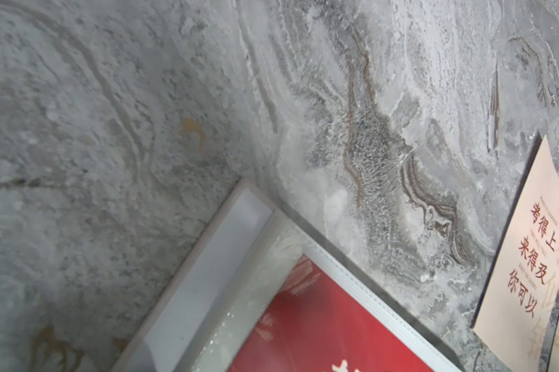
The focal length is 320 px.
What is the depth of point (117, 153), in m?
0.092
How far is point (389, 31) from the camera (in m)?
0.147
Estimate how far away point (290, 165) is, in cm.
12.2
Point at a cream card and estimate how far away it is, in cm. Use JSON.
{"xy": [539, 240], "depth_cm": 23.2}
